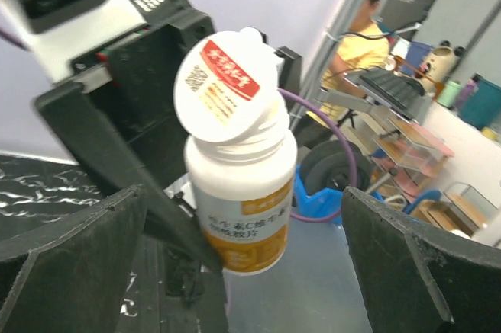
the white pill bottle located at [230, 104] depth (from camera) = 11.6 cm
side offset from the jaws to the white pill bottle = left: 0.4 cm
